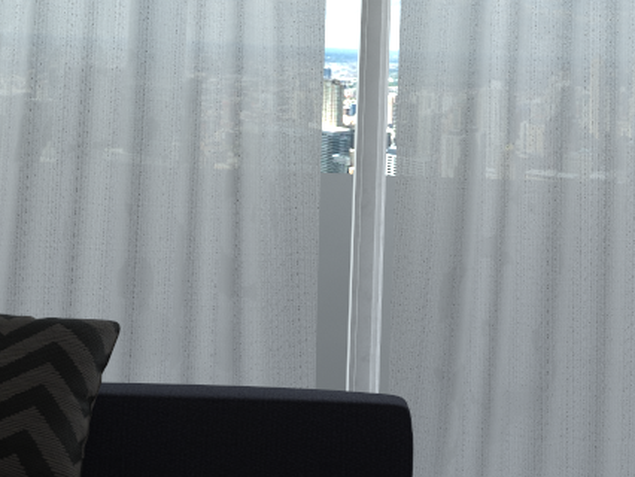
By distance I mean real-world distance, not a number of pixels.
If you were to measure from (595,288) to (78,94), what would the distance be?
4.44 feet

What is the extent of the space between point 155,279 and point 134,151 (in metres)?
0.32

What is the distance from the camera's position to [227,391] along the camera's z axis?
2.65 metres

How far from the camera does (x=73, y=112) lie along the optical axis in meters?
3.25

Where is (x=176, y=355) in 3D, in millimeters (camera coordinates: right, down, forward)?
(-342, 281, 3255)

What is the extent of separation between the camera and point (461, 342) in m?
3.20

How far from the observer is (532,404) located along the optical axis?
3.20 m

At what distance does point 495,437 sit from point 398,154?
0.72 m

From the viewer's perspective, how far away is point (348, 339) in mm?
3363

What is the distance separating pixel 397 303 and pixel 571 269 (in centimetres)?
44

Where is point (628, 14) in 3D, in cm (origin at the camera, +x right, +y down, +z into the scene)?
(78, -56, 325)

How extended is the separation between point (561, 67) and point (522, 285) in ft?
1.78

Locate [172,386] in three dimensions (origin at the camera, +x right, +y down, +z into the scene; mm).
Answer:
(-289, 292, 2672)

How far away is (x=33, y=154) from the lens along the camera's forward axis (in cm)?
321

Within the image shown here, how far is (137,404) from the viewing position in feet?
8.53

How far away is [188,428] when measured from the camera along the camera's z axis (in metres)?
2.60

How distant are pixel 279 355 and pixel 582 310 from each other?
747 millimetres

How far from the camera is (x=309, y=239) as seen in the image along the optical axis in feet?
10.7
